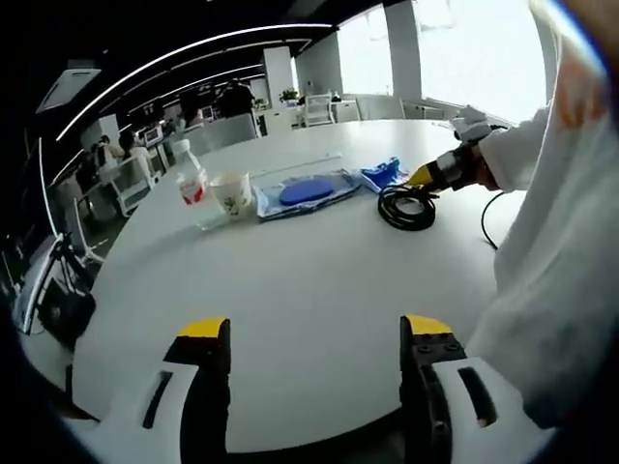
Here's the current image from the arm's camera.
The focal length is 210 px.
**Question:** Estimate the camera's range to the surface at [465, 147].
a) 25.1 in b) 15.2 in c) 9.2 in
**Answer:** c

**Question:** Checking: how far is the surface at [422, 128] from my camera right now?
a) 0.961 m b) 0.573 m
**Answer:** a

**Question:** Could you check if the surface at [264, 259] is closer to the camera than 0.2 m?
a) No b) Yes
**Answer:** a

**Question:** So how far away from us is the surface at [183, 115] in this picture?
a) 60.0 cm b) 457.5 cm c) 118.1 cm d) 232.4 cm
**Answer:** d

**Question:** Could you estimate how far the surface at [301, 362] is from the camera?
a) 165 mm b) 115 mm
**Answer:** a

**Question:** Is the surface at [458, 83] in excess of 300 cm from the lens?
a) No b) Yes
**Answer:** a

